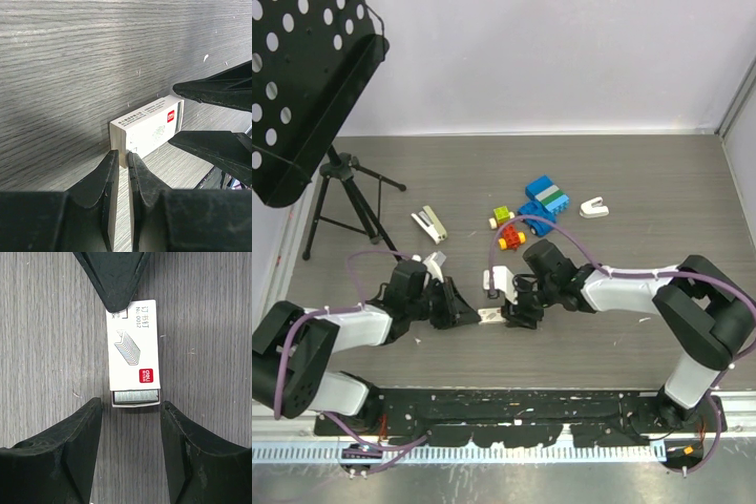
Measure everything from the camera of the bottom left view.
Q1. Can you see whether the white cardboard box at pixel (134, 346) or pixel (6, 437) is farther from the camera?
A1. I think pixel (6, 437).

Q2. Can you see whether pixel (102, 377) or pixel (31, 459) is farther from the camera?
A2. I think pixel (102, 377).

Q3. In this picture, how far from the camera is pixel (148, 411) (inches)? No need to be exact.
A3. That's 6 inches.

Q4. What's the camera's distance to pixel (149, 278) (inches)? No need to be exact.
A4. About 6 inches from the camera.

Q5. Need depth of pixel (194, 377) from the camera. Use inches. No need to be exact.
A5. The depth is 6 inches.

